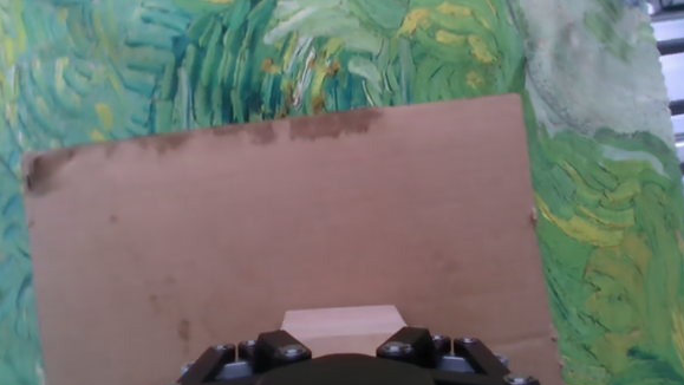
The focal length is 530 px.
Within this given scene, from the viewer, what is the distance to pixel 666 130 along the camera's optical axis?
13.26 inches

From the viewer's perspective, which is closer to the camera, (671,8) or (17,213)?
(17,213)

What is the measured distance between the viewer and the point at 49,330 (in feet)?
0.97

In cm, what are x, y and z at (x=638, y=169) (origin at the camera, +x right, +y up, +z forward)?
(18.7, 1.5, 33.4)

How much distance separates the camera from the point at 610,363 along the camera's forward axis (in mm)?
325

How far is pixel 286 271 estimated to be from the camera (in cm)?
30.4

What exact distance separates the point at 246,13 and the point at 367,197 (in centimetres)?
13.1

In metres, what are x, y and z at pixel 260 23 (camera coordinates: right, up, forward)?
(-0.048, 0.101, 0.318)

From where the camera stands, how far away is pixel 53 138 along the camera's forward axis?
1.002 ft

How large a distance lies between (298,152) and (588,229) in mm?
185

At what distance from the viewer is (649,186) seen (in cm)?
33.4

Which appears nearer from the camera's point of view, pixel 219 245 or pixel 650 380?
pixel 219 245

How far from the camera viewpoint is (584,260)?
327mm

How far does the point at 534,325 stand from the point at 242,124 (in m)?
0.21

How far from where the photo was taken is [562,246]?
1.070 feet

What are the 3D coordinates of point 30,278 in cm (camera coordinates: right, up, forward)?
(-17.2, -4.7, 30.0)

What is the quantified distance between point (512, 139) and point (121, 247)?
9.25 inches

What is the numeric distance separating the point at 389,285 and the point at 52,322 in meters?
0.19

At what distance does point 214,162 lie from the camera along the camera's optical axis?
0.30 meters

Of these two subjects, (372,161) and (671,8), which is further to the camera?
(671,8)

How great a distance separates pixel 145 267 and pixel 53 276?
0.163ft
